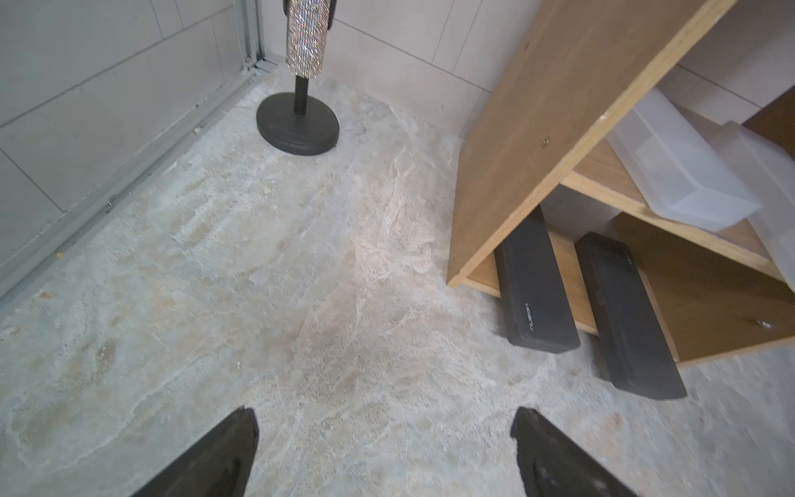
**Question:** For the next grasp on the black case seen at (x=642, y=366), shift left or shift right?
**Answer:** right

**Question:** What's the remaining forward stroke to the black case seen at (x=642, y=366)? No need to be exact.
**Answer:** 15 centimeters

